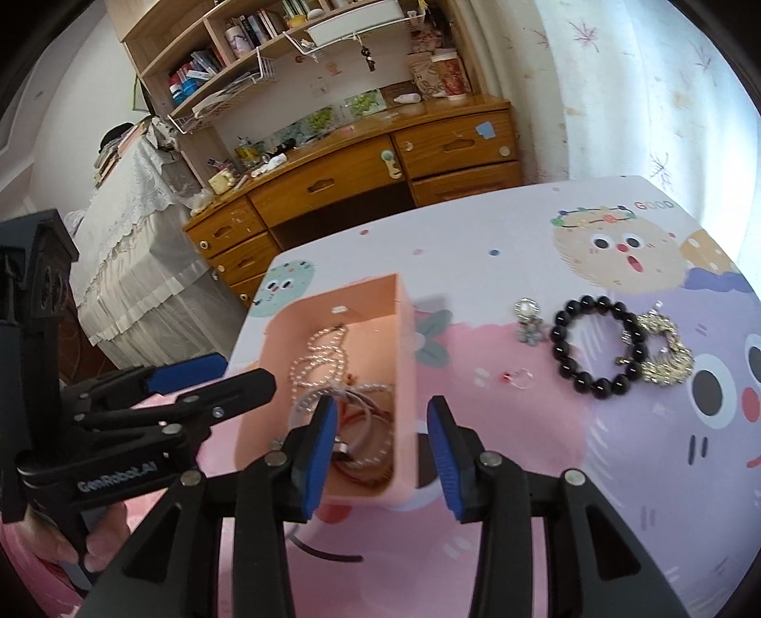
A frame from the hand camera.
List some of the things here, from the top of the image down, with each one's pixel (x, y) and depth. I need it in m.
wooden desk: [443, 150]; 0.684 m
pink plastic box: [377, 313]; 0.280 m
silver pearl earring: [530, 332]; 0.208 m
pearl necklace: [325, 347]; 0.280 m
black bead bracelet: [602, 389]; 0.155 m
white bangle: [305, 405]; 0.237 m

